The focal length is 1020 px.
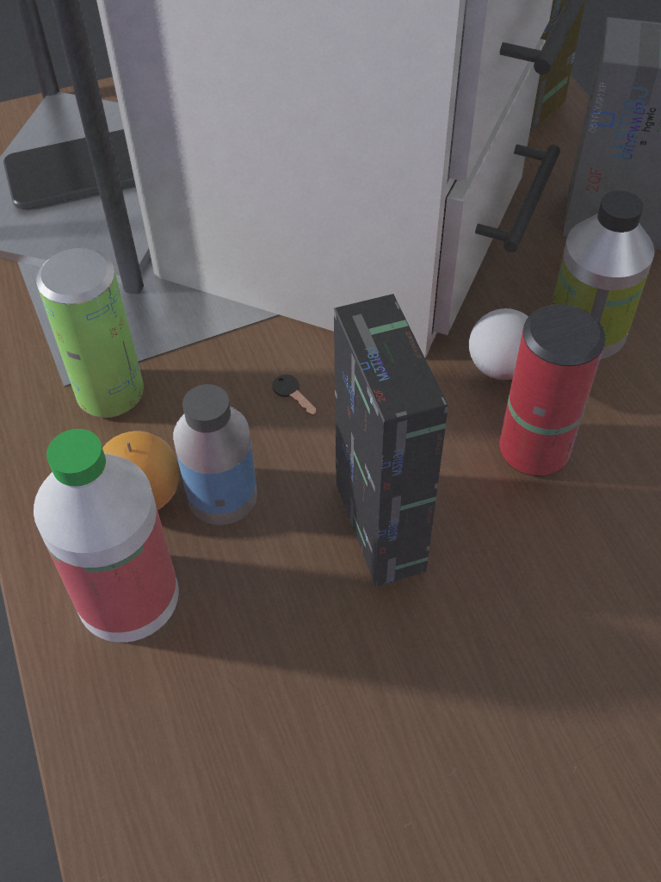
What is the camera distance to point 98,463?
1.834 ft

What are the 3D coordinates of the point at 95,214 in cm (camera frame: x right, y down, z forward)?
(-21.1, -20.3, 91.0)

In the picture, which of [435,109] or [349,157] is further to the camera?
[349,157]

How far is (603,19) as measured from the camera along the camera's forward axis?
2171 mm

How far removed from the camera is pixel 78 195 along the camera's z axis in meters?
0.920

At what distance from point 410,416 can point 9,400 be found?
38.8 cm

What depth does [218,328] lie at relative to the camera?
84.1 cm

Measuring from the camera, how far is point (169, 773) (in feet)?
2.055

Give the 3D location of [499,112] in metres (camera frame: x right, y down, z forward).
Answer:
(0.121, -0.234, 0.725)

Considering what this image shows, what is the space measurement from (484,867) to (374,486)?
0.758 ft

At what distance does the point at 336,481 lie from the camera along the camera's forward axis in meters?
0.742

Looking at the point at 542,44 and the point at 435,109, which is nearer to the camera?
the point at 435,109

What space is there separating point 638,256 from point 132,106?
38.2 cm

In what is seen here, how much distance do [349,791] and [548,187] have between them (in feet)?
1.915

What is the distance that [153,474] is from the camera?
0.700 meters

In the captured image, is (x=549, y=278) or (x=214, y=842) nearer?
(x=214, y=842)

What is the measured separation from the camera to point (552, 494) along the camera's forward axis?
2.437 ft

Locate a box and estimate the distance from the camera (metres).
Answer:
(386,436), 0.559 metres
